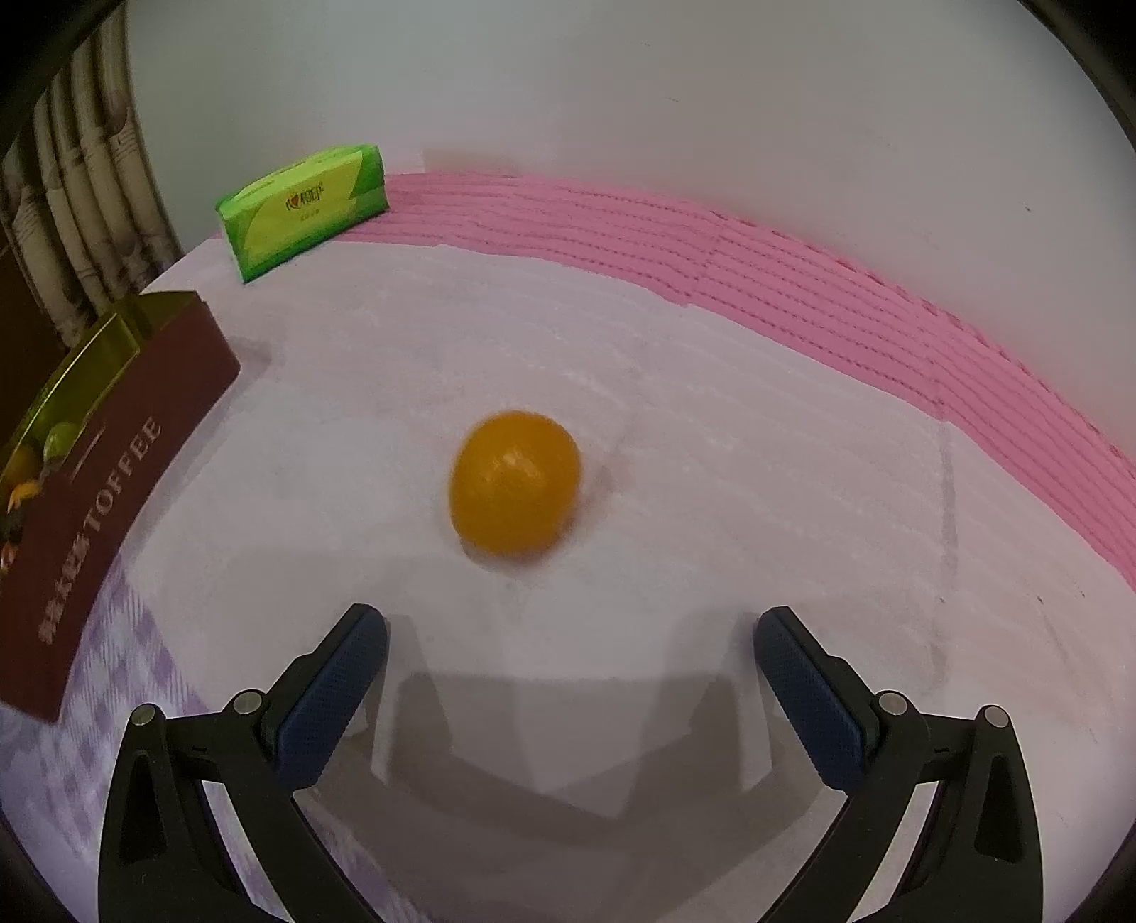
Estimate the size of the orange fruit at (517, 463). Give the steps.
Real size: about 3.8 cm
Endpoints: (500, 554), (528, 411)
Size in pixels = sqrt((528 - 500)^2 + (554 - 411)^2) = 146 px
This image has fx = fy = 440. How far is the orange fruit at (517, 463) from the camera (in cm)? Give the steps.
Distance from the camera = focal length * real size / size in pixels = 440 * 3.8 / 146 = 11.5 cm
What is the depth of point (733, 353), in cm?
17.7
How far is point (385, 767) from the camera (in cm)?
8.9
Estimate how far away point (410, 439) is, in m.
0.15
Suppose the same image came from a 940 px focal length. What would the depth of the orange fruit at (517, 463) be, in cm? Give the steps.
Distance from the camera = focal length * real size / size in pixels = 940 * 3.8 / 146 = 24.5 cm
